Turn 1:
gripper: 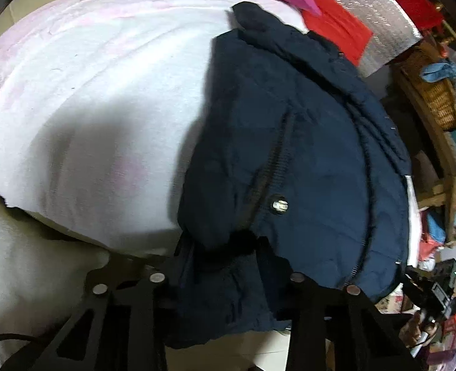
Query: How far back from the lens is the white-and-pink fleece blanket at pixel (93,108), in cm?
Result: 10.7
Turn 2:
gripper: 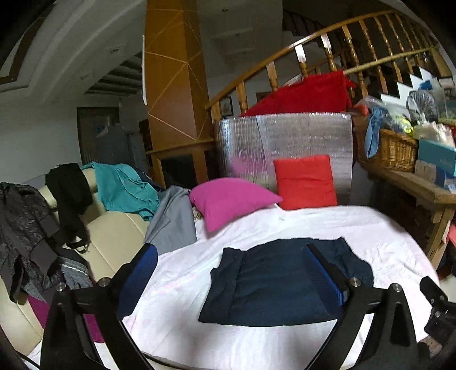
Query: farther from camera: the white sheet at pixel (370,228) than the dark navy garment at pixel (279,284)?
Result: Yes
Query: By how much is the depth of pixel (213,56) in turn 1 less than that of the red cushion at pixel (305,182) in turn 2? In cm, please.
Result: 79.6
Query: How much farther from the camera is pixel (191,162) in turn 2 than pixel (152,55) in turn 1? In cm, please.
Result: 99.5
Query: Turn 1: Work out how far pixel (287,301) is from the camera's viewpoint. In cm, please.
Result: 6.3
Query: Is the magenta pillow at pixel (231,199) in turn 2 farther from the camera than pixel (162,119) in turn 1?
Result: Yes
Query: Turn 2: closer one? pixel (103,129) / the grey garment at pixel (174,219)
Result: grey garment at pixel (174,219)
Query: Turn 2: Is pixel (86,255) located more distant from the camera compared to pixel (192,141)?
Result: No
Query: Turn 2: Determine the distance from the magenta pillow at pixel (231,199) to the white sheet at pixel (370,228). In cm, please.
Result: 67.3
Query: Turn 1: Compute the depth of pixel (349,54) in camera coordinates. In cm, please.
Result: 59.1
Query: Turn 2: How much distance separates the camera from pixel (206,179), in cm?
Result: 115.4
